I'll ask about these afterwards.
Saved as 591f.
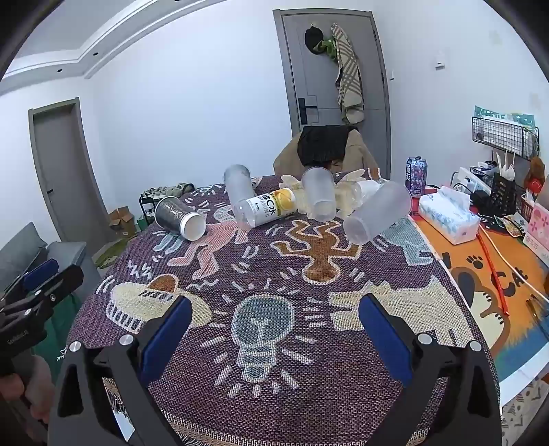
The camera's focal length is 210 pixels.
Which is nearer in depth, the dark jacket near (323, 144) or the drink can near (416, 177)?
drink can

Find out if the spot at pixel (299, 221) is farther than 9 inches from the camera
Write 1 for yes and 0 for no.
1

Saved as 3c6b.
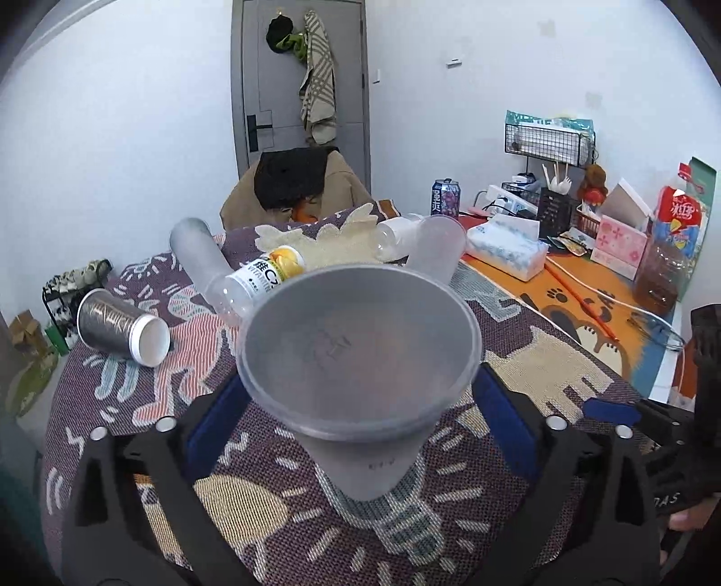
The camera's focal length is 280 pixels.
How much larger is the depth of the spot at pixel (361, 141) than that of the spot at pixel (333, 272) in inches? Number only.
62.7

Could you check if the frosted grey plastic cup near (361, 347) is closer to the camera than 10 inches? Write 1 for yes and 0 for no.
1

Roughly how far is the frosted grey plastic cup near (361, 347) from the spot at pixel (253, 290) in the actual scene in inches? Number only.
8.7

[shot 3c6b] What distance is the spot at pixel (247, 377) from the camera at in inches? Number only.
3.1

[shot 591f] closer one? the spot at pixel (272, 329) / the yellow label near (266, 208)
spot at pixel (272, 329)

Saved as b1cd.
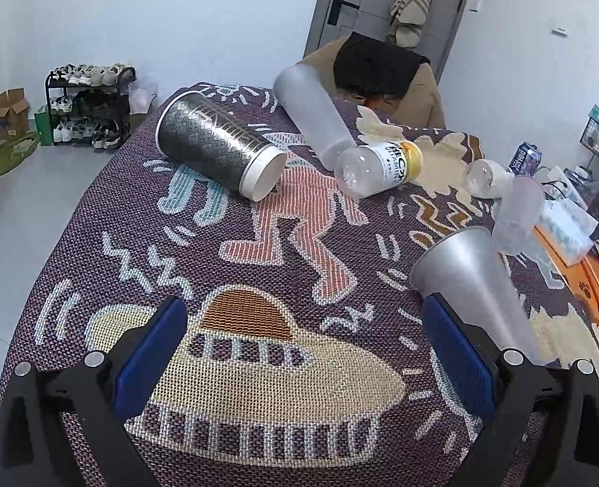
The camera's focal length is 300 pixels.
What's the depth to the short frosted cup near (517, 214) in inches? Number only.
12.9

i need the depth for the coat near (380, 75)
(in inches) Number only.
34.6

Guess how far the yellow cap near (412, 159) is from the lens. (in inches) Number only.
14.4

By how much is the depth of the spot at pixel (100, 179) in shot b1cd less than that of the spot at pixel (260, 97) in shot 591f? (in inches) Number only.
50.1

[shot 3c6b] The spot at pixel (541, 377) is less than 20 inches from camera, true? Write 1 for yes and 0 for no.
1

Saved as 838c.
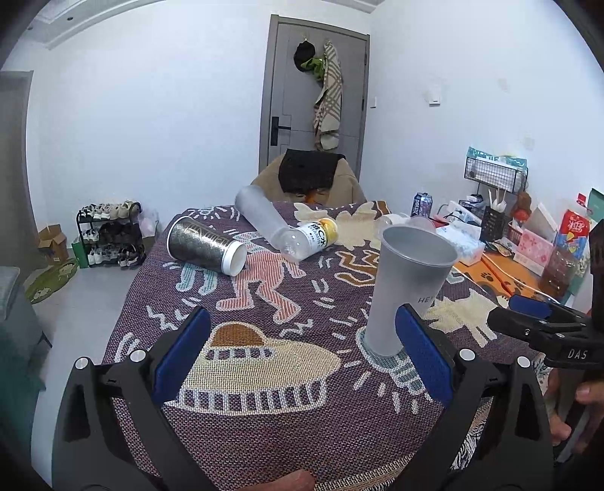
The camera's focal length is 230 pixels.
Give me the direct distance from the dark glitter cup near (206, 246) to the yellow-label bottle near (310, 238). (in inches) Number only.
7.5

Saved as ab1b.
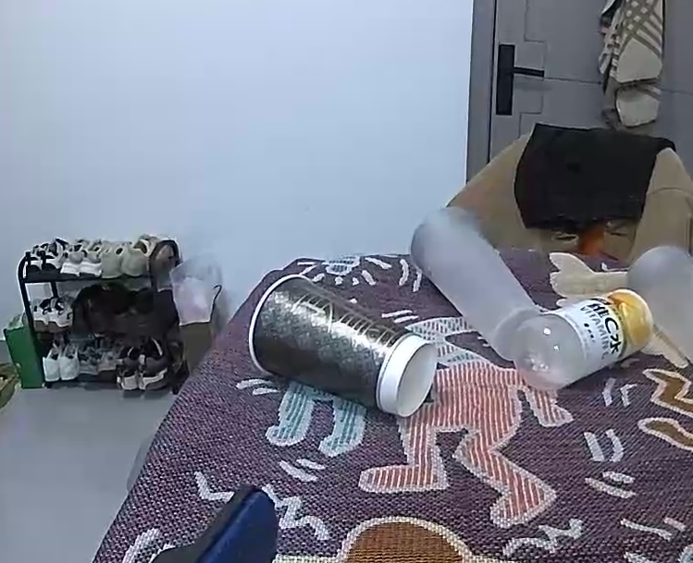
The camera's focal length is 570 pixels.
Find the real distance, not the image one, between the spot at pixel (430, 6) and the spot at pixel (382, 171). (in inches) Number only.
22.7

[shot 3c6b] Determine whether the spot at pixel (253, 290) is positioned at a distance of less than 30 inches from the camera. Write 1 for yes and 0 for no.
1

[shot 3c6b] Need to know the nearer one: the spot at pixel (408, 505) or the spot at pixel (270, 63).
spot at pixel (408, 505)

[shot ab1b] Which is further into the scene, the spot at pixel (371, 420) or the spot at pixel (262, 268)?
spot at pixel (262, 268)

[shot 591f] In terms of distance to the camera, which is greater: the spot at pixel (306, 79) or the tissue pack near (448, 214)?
spot at pixel (306, 79)

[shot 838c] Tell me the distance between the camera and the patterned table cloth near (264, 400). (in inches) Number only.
7.7

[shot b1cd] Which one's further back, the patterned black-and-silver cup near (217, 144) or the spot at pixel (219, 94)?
spot at pixel (219, 94)

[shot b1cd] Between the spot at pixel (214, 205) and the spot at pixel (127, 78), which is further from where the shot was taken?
spot at pixel (127, 78)

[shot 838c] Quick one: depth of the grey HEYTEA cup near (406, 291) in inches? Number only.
7.8

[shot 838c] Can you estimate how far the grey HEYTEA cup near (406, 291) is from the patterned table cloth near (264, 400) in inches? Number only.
7.0

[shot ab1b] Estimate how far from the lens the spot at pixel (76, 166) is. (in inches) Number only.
77.9

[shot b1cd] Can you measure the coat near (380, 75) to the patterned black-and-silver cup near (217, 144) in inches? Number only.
33.6

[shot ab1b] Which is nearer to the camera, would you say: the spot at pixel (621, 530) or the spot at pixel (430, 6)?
spot at pixel (621, 530)

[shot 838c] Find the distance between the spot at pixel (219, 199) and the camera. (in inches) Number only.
70.9

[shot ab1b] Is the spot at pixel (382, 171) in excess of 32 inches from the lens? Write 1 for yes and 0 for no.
1

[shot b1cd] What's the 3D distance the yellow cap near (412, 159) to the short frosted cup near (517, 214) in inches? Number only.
6.8

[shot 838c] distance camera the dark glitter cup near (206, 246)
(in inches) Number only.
14.6

